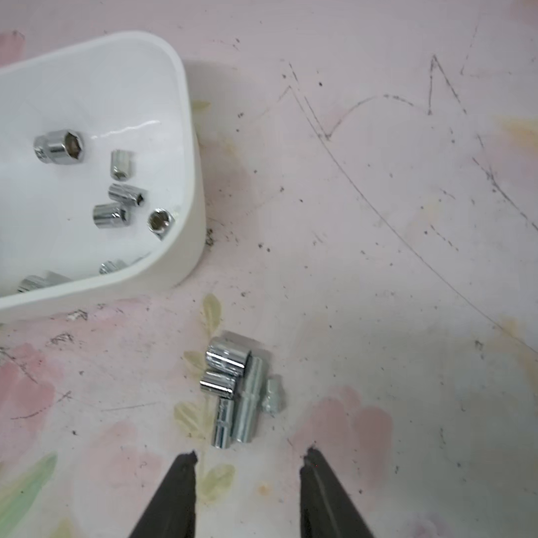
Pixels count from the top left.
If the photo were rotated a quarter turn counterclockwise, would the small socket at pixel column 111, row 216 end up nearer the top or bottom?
bottom
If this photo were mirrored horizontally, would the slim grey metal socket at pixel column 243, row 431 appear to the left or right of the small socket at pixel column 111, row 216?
left
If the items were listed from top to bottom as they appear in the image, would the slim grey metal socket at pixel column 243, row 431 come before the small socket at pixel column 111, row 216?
no
